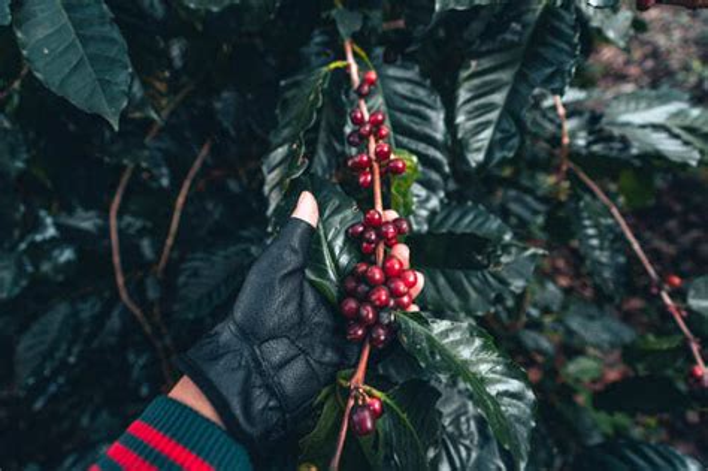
How wide do my fingers need to spread to hold the black leather glove seen at (271, 347)? Give it in inches. Format: JSON
Answer: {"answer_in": 3.6}
Find the true width of the dark green leaf seen at (292, 132). Give it in inches. Format: JSON
Answer: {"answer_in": 1.8}
Is the cluster of coffee cherries seen at (363, 138) or the twig seen at (123, 277) the nearer one? Format: JSON
Answer: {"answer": "cluster of coffee cherries"}
The cluster of coffee cherries seen at (363, 138) length? Give it in inches. Format: JSON
Answer: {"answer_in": 3.1}
